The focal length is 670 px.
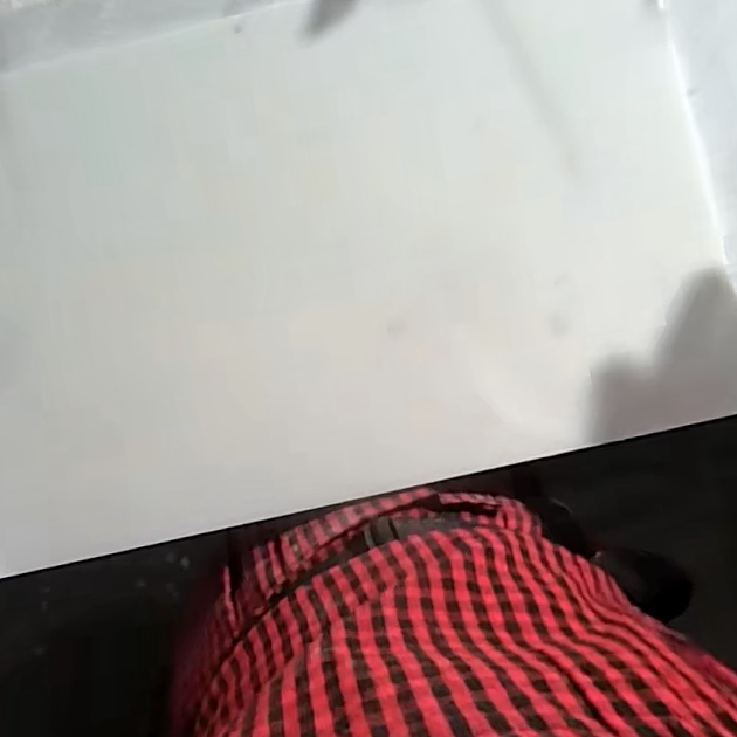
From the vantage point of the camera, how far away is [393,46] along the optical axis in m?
0.403

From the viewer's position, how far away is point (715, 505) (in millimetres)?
1221

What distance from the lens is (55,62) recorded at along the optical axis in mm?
396

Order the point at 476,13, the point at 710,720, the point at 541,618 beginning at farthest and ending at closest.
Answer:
the point at 476,13 > the point at 541,618 > the point at 710,720

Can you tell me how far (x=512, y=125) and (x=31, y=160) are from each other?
0.976 feet

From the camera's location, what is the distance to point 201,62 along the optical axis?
0.402 metres

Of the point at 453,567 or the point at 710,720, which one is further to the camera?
the point at 453,567

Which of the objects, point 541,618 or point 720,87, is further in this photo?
point 720,87

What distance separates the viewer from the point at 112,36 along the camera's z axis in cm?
40.0

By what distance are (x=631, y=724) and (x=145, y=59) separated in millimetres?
416

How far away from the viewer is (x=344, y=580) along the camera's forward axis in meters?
0.344

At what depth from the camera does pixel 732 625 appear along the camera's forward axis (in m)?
1.210

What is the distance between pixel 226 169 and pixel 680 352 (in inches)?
11.78

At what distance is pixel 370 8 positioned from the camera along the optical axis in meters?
0.403

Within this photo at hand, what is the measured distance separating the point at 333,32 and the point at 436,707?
1.207 feet

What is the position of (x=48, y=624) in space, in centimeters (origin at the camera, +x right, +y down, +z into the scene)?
(-60.2, 47.4, 123.6)

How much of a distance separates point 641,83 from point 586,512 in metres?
1.033

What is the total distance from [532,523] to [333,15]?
13.28 inches

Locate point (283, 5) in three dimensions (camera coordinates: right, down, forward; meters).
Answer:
(-0.054, -0.226, 0.400)

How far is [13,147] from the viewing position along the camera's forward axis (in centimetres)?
39.2

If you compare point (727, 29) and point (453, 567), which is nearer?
point (453, 567)

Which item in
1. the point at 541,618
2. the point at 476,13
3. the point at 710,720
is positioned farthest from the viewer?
the point at 476,13

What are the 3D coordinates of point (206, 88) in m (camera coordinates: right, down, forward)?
(-0.103, -0.177, 0.404)
